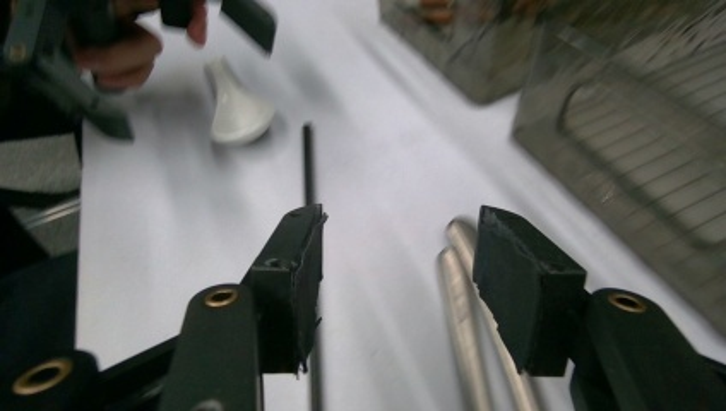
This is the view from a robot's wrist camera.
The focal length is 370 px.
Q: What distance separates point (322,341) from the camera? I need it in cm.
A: 17.2 centimetres
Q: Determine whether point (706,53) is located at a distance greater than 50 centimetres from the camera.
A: no
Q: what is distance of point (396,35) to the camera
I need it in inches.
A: 12.3 inches
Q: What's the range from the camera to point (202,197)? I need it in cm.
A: 23.5 centimetres
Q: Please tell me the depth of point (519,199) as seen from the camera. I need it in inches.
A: 8.0 inches
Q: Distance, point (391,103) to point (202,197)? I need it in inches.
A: 5.6 inches
